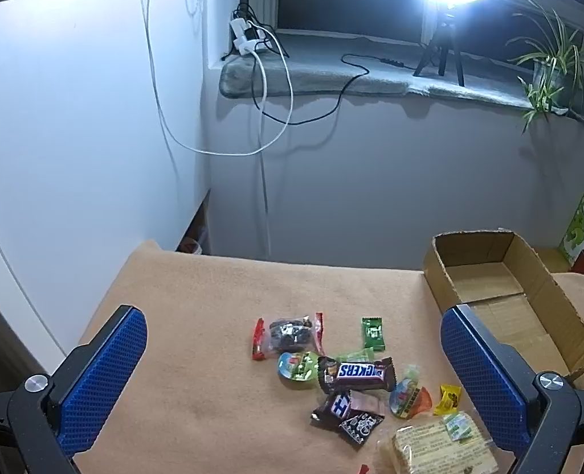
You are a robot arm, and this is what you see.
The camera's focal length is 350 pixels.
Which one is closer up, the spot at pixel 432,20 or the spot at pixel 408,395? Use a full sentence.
Comparing how far the spot at pixel 432,20 and the spot at pixel 408,395 are from the camera, the nearer is the spot at pixel 408,395.
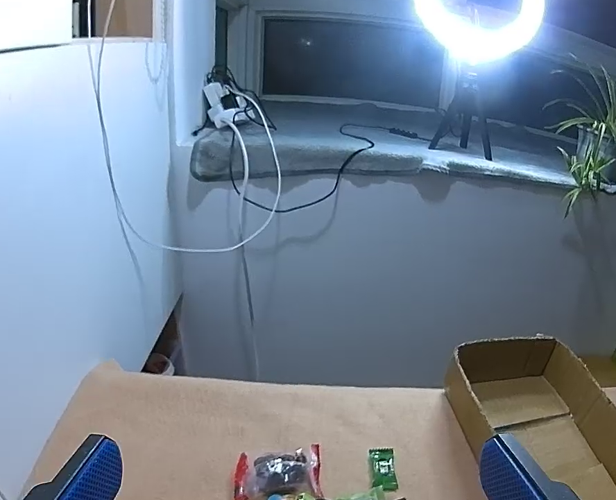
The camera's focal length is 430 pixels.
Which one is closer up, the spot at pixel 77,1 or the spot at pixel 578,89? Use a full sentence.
Comparing how far the spot at pixel 77,1 and the spot at pixel 578,89 are from the camera, the nearer is the spot at pixel 77,1.
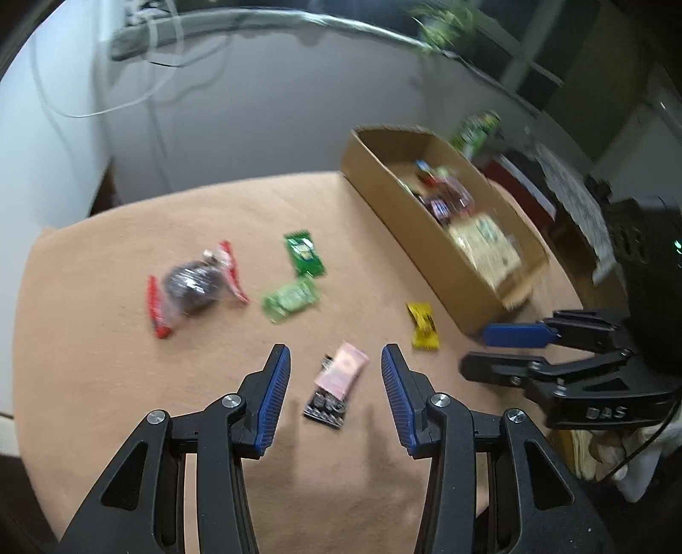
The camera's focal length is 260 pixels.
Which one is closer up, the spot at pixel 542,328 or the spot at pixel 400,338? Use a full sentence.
Comparing how far the spot at pixel 542,328 and the spot at pixel 400,338 are from the camera, the nearer is the spot at pixel 542,328.
